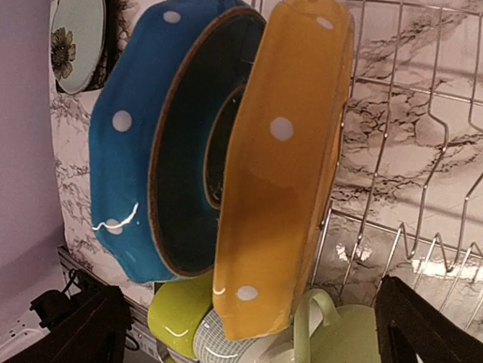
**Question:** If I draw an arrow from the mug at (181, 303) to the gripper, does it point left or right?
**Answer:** right

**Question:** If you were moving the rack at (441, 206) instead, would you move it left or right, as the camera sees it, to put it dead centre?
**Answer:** left

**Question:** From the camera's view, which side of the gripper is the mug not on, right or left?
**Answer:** right

